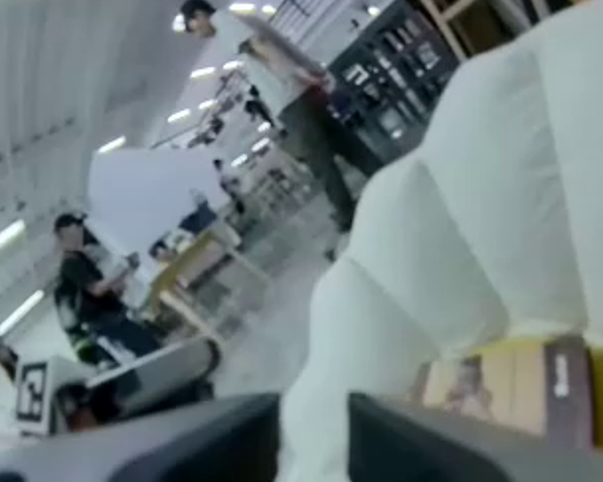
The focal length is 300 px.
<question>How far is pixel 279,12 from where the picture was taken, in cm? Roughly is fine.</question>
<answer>629</answer>
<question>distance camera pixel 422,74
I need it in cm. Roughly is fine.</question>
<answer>201</answer>
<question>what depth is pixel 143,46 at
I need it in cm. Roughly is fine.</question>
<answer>495</answer>
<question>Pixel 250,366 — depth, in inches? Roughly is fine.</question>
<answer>64</answer>
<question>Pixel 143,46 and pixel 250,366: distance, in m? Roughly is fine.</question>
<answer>6.34</answer>
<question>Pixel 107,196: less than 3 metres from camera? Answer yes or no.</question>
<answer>no</answer>
